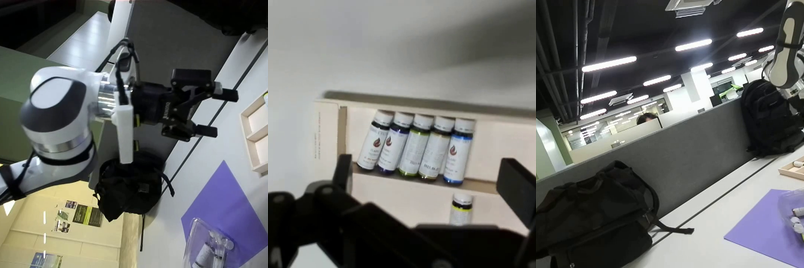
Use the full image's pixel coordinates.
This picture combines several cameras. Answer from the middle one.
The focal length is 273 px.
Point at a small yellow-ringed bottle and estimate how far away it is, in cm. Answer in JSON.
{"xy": [461, 210], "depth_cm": 34.5}
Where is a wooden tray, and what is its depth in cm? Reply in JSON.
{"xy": [515, 144], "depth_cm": 31.7}
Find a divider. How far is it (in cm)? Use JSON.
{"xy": [484, 186], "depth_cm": 33.0}
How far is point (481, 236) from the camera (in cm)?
9.2
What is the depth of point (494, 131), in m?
0.319
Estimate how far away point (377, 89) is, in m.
0.342
